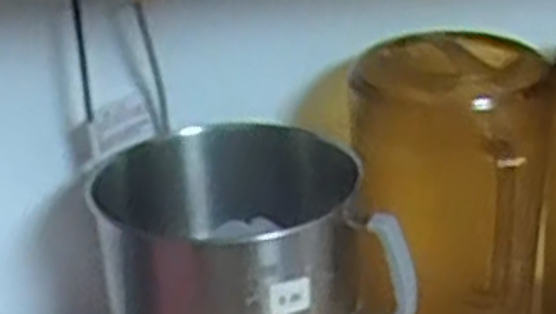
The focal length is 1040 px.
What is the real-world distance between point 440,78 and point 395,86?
0.148ft

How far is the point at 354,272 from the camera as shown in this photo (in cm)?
87.5

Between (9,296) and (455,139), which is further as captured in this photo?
(9,296)

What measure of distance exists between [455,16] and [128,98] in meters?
0.328

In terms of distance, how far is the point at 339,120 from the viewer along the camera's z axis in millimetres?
1008

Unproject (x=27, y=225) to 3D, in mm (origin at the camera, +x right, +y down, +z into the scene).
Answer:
(-253, 70, 1068)

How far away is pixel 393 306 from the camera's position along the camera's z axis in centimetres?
89.9

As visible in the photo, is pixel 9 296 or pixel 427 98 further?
pixel 9 296

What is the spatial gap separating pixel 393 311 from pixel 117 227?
0.248 meters

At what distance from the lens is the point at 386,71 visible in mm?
934

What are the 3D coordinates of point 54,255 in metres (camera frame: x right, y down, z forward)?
(-0.231, 0.103, 1.088)

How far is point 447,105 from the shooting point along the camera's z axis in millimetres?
887

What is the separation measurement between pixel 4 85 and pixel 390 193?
1.208 feet

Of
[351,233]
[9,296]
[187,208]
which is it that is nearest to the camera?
[351,233]

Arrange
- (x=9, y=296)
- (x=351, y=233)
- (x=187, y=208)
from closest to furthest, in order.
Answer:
(x=351, y=233) < (x=187, y=208) < (x=9, y=296)

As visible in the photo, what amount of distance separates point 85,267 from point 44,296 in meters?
0.056

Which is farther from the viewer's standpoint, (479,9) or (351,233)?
(479,9)

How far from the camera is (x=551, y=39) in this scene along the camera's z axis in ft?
3.524

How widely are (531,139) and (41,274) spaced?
1.723 ft

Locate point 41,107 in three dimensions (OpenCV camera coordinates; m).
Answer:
(-0.220, -0.046, 0.988)

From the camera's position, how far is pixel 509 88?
2.867 feet

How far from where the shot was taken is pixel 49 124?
1.001 m

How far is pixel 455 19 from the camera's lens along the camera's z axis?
102.6 centimetres
